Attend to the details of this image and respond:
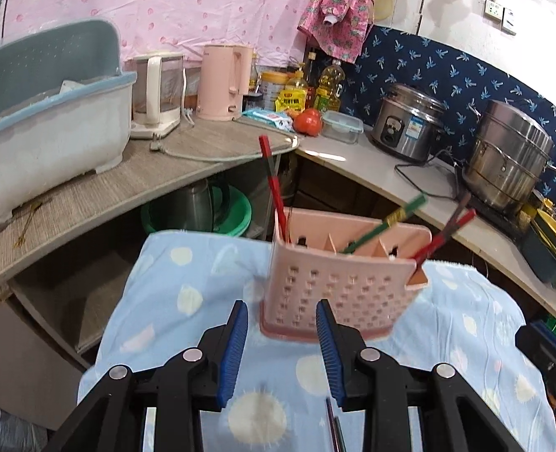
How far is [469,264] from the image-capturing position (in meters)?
0.542

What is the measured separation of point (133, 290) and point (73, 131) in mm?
285

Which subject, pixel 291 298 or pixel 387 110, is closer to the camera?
pixel 291 298

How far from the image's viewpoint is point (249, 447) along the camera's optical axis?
0.180 m

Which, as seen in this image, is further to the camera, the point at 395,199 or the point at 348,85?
the point at 348,85

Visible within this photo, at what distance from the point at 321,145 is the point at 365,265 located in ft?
2.017

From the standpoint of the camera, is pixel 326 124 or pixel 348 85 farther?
pixel 348 85

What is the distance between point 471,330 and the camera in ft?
1.015

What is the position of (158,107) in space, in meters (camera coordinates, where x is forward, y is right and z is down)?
(0.523, -0.288, -0.291)

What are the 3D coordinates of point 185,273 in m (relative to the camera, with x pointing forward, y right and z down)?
(0.330, -0.127, 0.064)

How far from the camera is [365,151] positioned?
812 mm

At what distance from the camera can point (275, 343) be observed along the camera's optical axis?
11.21 inches

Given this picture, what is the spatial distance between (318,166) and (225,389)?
0.804 metres

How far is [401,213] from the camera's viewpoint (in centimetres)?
18.8

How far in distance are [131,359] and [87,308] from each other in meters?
0.461

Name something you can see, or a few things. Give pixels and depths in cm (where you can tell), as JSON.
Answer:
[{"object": "tomato", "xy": [307, 122], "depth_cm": 78.9}, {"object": "pink perforated utensil holder", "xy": [342, 294], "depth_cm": 24.3}, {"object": "blue patterned cloth", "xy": [181, 286], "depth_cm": 31.2}, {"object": "blue-and-white dish bin", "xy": [44, 136]}]

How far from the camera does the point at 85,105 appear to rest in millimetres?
294

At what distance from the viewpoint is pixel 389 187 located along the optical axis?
0.622m
